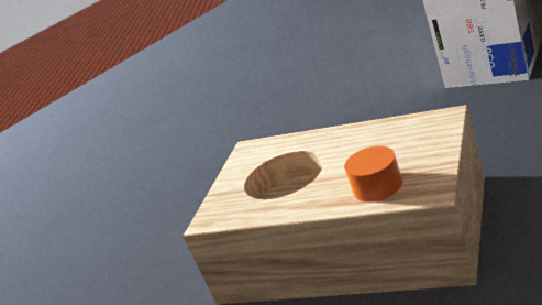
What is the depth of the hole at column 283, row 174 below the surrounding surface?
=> 1.4 cm
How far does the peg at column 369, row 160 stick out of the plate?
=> 1.3 cm
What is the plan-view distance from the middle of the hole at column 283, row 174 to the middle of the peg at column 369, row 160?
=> 5.2 cm
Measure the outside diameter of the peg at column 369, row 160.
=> 2.1 cm
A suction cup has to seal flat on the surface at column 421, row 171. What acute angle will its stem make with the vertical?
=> 0 deg
